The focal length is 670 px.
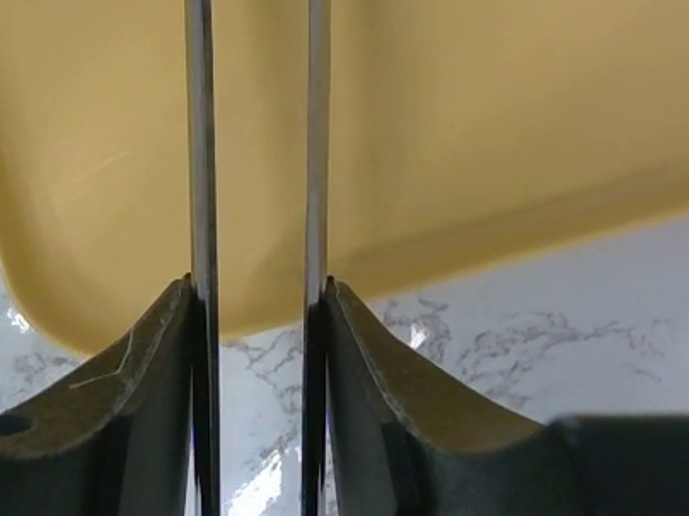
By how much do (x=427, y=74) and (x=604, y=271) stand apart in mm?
72

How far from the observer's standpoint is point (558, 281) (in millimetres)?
191

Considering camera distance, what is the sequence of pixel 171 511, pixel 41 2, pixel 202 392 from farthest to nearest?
1. pixel 41 2
2. pixel 202 392
3. pixel 171 511

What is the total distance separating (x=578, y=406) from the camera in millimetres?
196

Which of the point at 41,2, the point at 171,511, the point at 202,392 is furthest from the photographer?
the point at 41,2

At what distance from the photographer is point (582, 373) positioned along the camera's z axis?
0.640 ft

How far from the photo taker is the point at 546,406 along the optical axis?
19.6 centimetres

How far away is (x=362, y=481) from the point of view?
0.087 m

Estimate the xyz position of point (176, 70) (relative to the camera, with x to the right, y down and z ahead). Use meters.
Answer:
(-0.047, -0.053, 0.181)

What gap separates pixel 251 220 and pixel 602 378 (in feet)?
0.349

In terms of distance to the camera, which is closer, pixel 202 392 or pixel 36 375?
pixel 202 392

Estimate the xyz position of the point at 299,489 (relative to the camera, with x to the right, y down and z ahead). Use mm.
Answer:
(-14, 68, 201)

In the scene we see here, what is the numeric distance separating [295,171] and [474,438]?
14.9 centimetres

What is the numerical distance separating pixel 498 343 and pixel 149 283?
100 millimetres

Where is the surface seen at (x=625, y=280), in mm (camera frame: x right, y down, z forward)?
(76, 6, 191)

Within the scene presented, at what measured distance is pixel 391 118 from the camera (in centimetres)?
18.2

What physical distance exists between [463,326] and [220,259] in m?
0.071

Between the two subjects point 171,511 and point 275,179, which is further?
point 275,179

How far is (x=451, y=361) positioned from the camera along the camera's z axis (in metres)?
0.195

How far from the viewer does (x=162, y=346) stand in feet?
0.338

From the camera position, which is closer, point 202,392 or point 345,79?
point 202,392

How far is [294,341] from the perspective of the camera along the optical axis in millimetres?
195

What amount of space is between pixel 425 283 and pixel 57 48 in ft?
0.403
